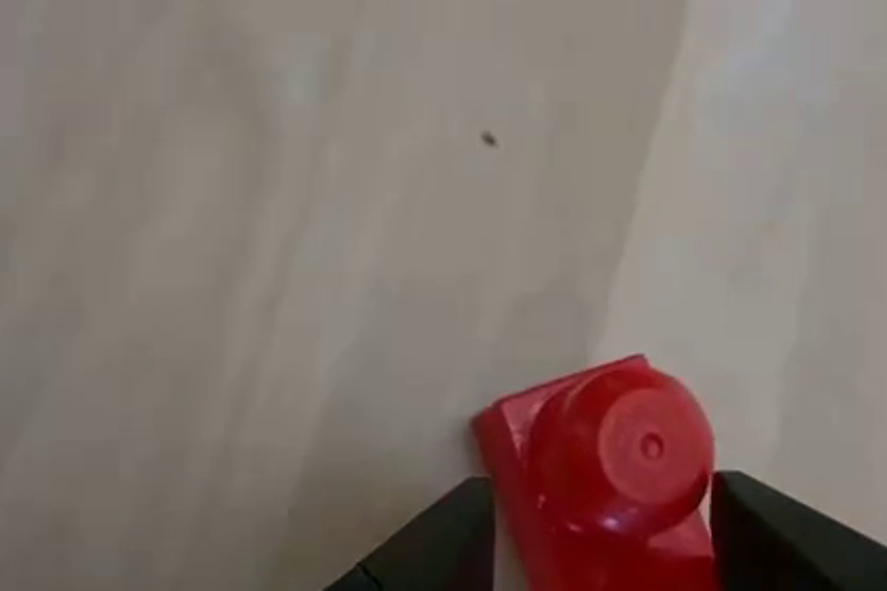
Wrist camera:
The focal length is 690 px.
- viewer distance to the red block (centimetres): 10
